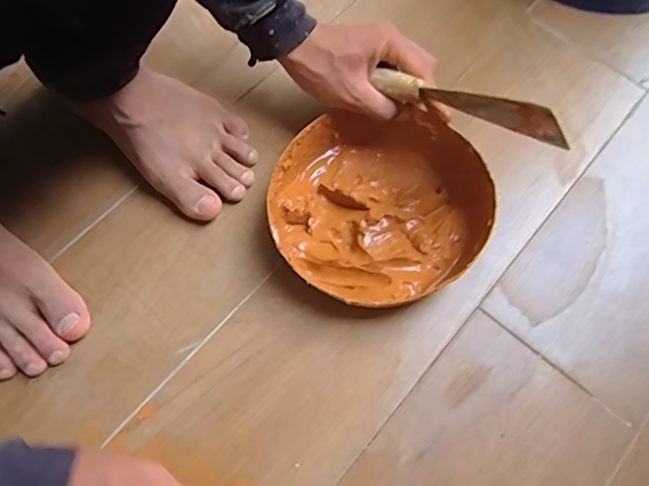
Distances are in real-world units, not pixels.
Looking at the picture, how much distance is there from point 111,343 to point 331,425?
7.47 inches

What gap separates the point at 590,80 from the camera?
0.547 meters

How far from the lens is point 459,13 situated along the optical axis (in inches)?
22.81

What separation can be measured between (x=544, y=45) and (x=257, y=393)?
1.533 ft

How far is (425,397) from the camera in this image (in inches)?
16.27

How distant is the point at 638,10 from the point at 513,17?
14.2cm

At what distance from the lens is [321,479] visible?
38.6 centimetres

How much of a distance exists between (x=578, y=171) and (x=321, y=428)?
0.338 m

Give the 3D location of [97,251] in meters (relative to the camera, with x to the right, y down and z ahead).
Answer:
(-0.198, 0.007, 0.457)

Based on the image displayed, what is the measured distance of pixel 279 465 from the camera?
1.273 feet

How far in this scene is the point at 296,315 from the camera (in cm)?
43.5

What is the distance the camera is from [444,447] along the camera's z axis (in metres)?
0.399

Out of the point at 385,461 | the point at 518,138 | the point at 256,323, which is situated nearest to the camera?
the point at 385,461

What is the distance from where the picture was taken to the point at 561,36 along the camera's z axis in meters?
0.568

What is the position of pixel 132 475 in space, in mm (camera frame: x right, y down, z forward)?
(-114, 137, 309)

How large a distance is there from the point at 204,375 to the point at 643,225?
0.406 metres

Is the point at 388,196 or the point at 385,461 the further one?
the point at 388,196

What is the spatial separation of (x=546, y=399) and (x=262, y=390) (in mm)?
225

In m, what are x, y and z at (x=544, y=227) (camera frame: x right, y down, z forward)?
(0.200, -0.014, 0.475)

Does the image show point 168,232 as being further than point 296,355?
Yes

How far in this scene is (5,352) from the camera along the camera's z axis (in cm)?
40.8

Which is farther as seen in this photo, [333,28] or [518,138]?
[518,138]

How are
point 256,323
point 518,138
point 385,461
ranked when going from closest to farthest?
point 385,461 → point 256,323 → point 518,138
